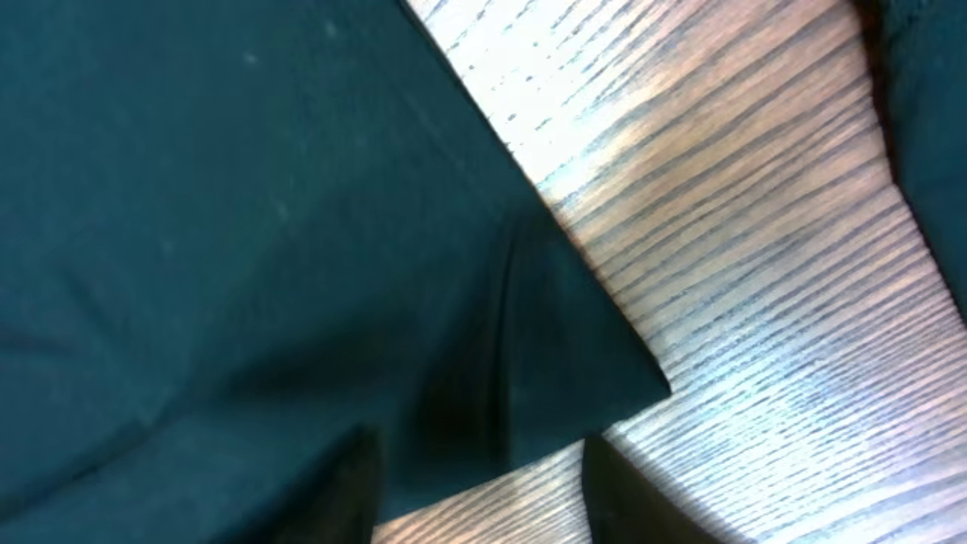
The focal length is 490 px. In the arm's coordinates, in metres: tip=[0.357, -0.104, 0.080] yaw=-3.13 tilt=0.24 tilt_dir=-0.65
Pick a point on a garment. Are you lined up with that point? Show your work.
Garment: at (296, 277)
Where the gripper would land: (527, 297)
Error right in the image ≈ -0.098 m
Error up in the image ≈ 0.000 m
Image right, in the arm's axes = (cos(yaw), sin(yaw)) = (cos(-3.13), sin(-3.13)) = (-1.000, -0.012)
Image up, in the arm's axes = (-sin(yaw), cos(yaw)) = (0.012, -1.000)
Move = error right * image right + error up * image up = -0.098 * (-1.000, -0.012) + 0.000 * (0.012, -1.000) = (0.098, 0.001) m
New position = tip + move = (0.357, -0.104) + (0.098, 0.001) = (0.455, -0.103) m
Distance to move = sqrt(0.098^2 + 0.001^2) = 0.098 m
Lined up (within 0.02 m)? 0.098 >= 0.02, so no
